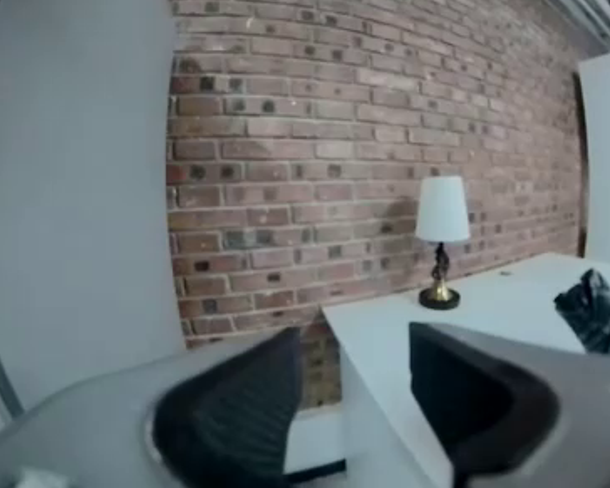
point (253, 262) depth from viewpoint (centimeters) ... 68.2
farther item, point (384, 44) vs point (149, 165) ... point (384, 44)
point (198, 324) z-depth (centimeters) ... 68.3
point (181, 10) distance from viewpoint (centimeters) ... 49.0
